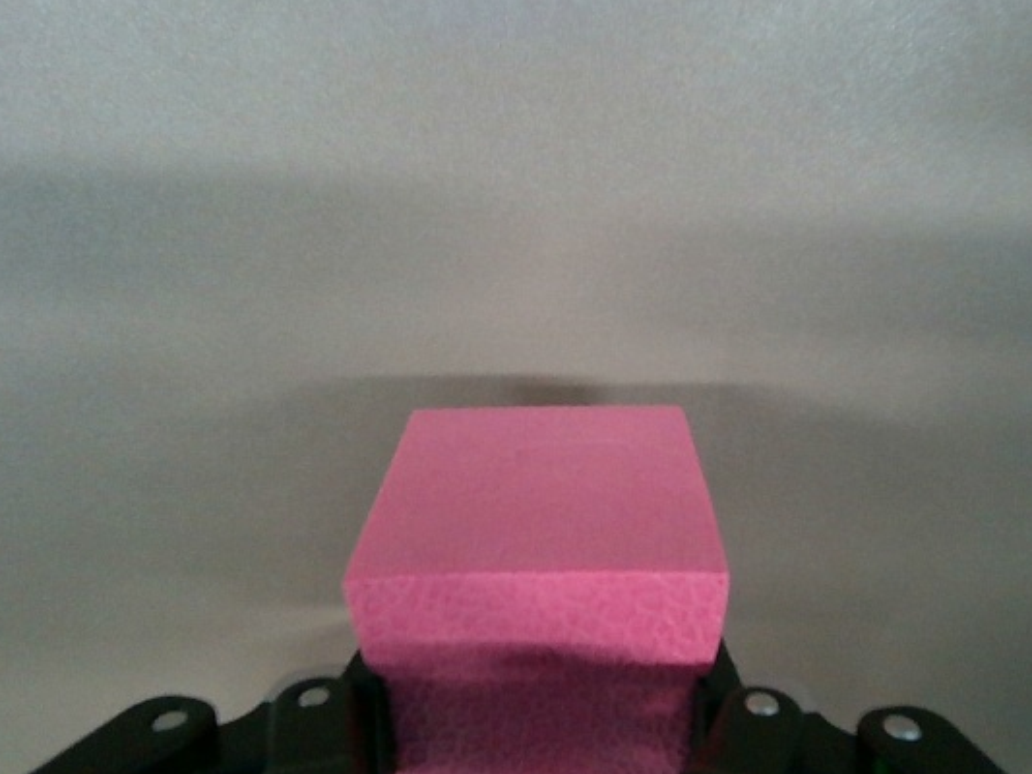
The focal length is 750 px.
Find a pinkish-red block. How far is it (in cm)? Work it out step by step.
Pixel: (539, 581)
Opposite edges: (353, 617), (723, 617)
Size in pixels = 723 - 353 = 370 px
Real size ≈ 5.8 cm
Depth = focal length · real size / size in pixels = 750 · 5.8 / 370 = 11.8 cm
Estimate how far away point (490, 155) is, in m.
0.189
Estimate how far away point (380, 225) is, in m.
0.194
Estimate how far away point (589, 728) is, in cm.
12.8
